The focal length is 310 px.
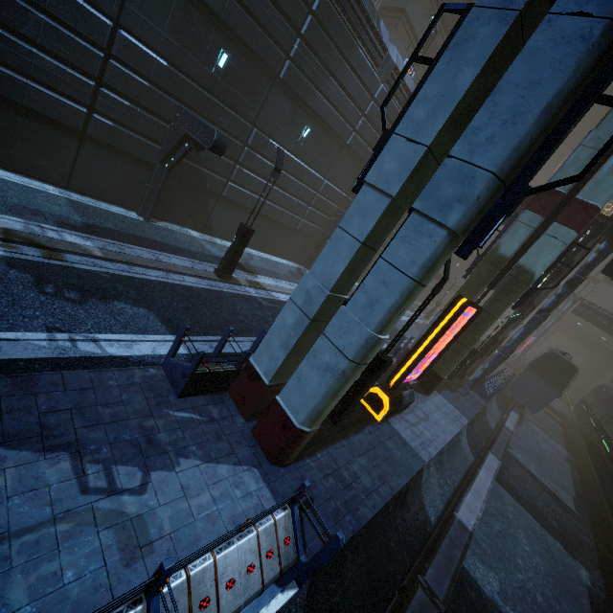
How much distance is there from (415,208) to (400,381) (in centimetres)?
636

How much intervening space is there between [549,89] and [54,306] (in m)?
9.66

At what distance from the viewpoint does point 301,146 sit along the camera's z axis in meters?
17.1

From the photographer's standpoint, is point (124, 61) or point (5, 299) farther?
point (124, 61)

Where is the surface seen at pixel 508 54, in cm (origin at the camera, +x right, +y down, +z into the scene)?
(311, -390, 473)

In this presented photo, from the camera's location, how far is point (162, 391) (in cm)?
652

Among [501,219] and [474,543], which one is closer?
[501,219]

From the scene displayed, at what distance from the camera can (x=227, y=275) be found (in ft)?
42.7

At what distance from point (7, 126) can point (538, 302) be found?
2797 centimetres

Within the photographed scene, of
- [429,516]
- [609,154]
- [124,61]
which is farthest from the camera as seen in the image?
[609,154]

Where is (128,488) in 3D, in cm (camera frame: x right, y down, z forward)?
(-271, 277, 468)

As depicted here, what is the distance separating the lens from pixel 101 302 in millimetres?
7766

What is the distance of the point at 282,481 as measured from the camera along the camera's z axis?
629cm

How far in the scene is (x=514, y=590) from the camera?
8.91 metres

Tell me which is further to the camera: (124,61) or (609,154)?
(609,154)

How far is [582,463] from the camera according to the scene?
975 inches

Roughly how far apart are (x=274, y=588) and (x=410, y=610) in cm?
334

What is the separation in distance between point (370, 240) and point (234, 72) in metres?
12.1

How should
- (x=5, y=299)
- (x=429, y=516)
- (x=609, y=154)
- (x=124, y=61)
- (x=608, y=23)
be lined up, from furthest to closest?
(x=609, y=154)
(x=124, y=61)
(x=429, y=516)
(x=5, y=299)
(x=608, y=23)

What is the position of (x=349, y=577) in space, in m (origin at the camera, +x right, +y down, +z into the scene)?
(0.85, 5.39, 6.11)

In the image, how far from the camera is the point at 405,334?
23.1 meters

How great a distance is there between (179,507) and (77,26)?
13743mm

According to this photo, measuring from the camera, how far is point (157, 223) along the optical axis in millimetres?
14273
